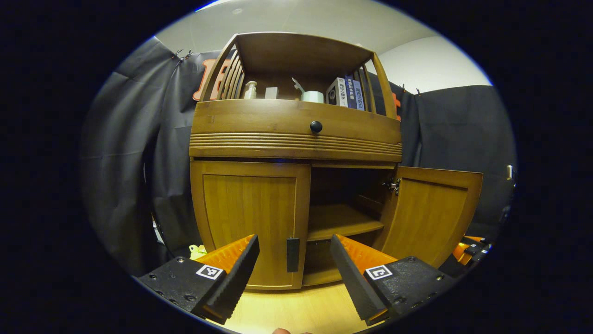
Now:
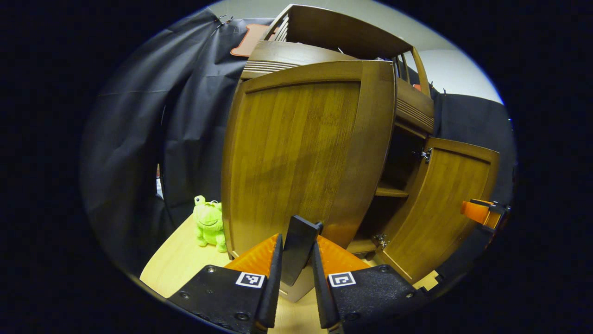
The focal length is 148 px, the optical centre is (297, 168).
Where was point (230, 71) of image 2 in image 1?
hidden
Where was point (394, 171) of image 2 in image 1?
[368, 203]
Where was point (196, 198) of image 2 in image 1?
[190, 247]
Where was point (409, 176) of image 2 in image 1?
[382, 207]
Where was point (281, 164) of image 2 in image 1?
hidden
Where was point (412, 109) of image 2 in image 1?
[371, 143]
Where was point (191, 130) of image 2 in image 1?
[173, 186]
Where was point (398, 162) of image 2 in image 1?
[370, 193]
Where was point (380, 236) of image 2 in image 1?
hidden
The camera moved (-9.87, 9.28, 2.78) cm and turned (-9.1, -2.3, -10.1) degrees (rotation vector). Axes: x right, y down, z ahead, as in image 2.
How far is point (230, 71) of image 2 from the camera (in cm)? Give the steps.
Match in image 1: hidden, so can't triangulate
Depth by eye: about 52.0 cm
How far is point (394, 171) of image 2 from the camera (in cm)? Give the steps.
Match in image 1: (368, 203)
Lens distortion: too large to triangulate
Depth by eye: about 44.4 cm
